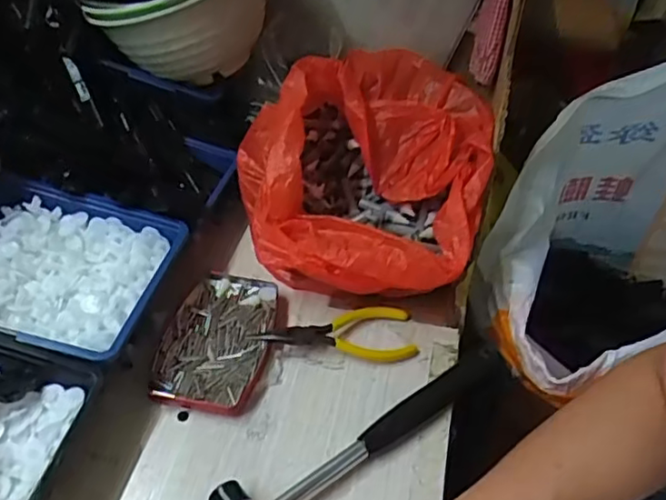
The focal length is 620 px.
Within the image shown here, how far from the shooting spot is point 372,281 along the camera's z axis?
0.47 metres

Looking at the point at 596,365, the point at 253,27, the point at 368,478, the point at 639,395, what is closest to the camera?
the point at 639,395

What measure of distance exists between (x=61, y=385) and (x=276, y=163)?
0.22 meters

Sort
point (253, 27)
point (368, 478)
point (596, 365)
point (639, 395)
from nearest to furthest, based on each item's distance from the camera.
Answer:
point (639, 395), point (368, 478), point (596, 365), point (253, 27)

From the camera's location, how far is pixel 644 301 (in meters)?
0.90

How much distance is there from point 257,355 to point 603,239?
24.41 inches

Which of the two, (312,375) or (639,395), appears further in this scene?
(312,375)

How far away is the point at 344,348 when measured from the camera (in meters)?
0.47

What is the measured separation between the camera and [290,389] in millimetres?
457

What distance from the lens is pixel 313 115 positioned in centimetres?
58.6

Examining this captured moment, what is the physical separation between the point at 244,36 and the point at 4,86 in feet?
0.69

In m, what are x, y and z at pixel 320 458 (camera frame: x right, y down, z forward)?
(-0.009, 0.140, 0.415)

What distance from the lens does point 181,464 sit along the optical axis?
16.36 inches

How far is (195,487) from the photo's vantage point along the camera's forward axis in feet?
1.32

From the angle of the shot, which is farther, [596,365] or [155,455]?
[596,365]

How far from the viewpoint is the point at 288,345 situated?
471mm

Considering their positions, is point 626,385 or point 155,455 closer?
point 626,385

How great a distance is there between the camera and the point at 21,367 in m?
0.40

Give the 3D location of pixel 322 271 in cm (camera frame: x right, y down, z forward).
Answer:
(-0.8, 1.6, 47.3)

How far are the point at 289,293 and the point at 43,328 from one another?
7.46 inches

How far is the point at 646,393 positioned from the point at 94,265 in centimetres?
39.6

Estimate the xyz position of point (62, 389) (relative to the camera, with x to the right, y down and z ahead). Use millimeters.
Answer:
(-178, 92, 407)

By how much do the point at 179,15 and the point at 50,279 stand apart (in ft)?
0.74
